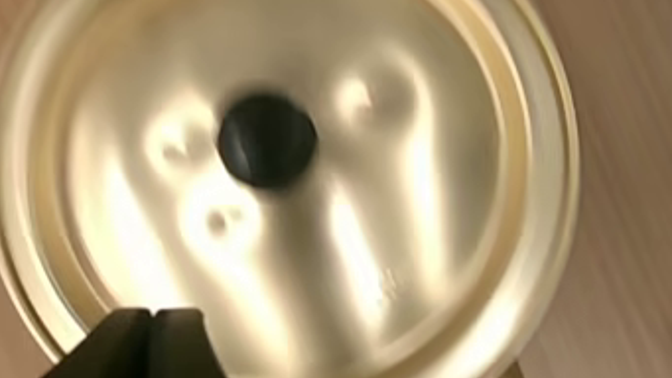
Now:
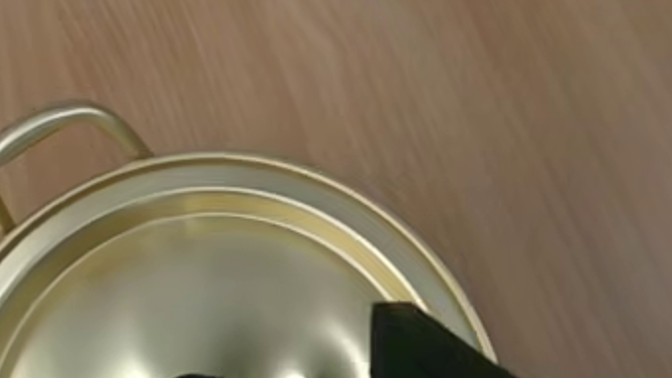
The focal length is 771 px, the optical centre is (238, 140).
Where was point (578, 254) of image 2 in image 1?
out of view
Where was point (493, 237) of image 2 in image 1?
out of view
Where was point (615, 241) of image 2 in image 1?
out of view
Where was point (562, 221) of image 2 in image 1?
out of view
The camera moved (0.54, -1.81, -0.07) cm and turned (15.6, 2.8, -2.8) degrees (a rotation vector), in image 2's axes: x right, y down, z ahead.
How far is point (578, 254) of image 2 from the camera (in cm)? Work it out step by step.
Match in image 1: out of view, so can't triangulate
Depth ≈ 29.2 cm
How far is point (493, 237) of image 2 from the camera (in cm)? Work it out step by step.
Match in image 1: out of view, so can't triangulate
Depth ≈ 29.9 cm
